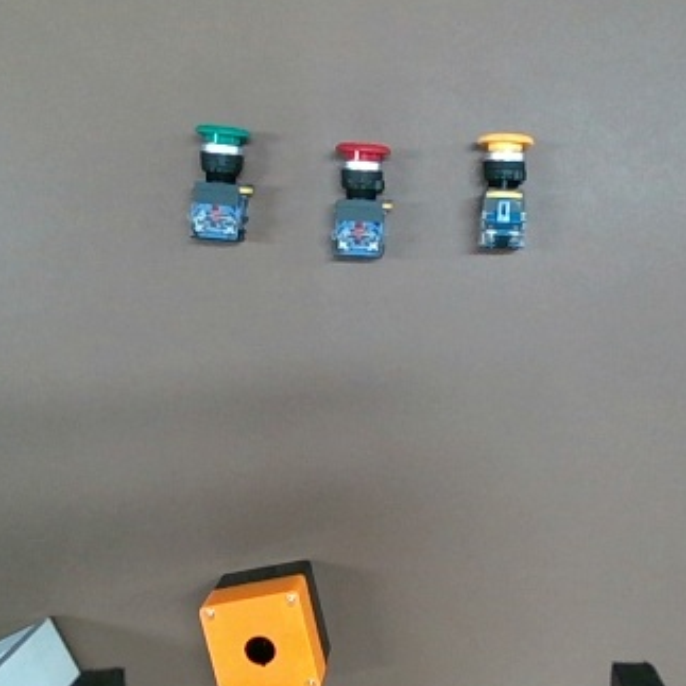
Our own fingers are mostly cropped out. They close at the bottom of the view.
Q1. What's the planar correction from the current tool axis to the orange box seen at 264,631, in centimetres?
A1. It's 9.8 cm to the left and 16.5 cm down in the gripper's frame.

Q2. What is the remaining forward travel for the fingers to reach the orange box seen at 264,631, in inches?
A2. Roughly 15.8 in ahead of the tips.

